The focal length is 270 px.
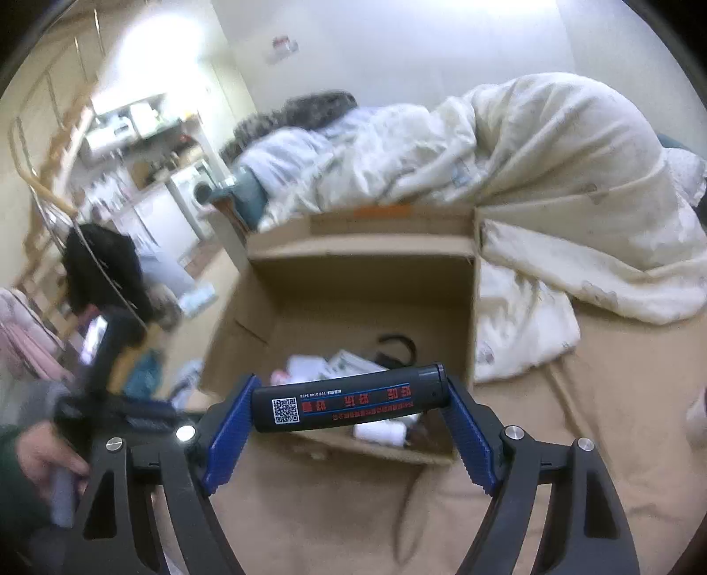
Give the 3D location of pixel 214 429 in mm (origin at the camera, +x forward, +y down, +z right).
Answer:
(73, 40, -44)

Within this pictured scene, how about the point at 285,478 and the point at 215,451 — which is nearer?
the point at 215,451

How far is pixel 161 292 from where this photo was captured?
1.445 m

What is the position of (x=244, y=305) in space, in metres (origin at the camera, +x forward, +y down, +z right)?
(0.338, -0.001, -0.141)

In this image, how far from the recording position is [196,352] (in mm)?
1249

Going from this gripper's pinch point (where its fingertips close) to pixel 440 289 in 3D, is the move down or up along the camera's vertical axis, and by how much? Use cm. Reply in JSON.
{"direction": "up", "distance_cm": 5.5}

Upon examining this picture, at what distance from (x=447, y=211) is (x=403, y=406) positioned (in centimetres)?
36.8

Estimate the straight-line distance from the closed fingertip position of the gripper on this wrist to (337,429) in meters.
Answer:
0.190

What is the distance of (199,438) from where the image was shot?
0.069m

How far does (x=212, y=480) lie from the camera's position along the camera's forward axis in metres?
0.060

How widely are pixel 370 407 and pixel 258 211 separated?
0.628 metres

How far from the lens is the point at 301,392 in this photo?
4.00 inches

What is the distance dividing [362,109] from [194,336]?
142.2cm

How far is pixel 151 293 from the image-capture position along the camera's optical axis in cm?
137.0

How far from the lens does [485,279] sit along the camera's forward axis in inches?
12.82

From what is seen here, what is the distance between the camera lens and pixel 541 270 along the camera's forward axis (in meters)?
0.296

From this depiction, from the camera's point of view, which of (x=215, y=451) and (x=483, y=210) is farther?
(x=483, y=210)

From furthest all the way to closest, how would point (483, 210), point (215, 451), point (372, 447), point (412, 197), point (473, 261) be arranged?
point (412, 197), point (483, 210), point (473, 261), point (372, 447), point (215, 451)

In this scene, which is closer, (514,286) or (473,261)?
(473,261)

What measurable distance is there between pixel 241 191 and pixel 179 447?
0.631 m

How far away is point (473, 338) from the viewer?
199mm

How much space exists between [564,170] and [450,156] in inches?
7.69

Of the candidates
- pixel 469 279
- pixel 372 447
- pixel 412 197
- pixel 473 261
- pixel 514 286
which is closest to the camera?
pixel 372 447

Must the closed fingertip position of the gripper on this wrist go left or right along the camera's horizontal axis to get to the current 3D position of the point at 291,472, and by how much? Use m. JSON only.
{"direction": "left", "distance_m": 0.069}

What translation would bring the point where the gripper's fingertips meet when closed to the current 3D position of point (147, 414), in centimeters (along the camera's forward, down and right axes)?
(2.8, 4.9, -16.3)

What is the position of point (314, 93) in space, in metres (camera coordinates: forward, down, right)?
(1.302, -1.336, -0.229)

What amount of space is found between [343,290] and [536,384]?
270 millimetres
